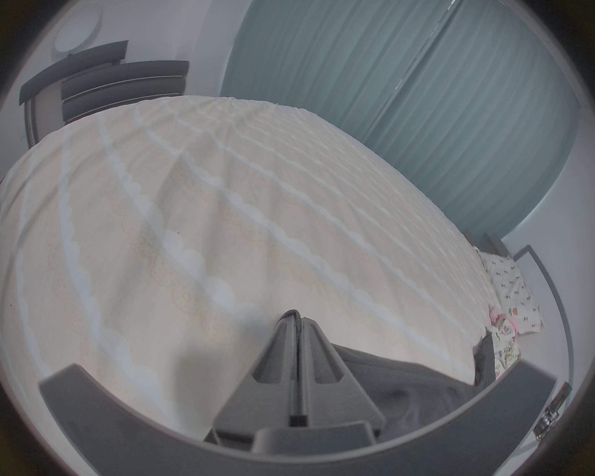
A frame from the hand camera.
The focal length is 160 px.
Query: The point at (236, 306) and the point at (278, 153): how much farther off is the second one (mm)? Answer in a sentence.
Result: My estimate is 171mm.
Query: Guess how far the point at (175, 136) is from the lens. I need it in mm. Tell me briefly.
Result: 192mm from the camera.
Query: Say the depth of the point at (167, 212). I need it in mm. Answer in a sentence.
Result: The depth is 115mm.
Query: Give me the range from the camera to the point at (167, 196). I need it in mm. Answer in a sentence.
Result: I'd say 120mm.
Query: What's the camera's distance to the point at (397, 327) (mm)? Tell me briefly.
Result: Roughly 144mm from the viewpoint.
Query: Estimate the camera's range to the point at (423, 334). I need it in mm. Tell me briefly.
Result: Approximately 151mm.
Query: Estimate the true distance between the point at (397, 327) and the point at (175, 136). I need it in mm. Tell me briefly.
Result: Straight line: 402mm.
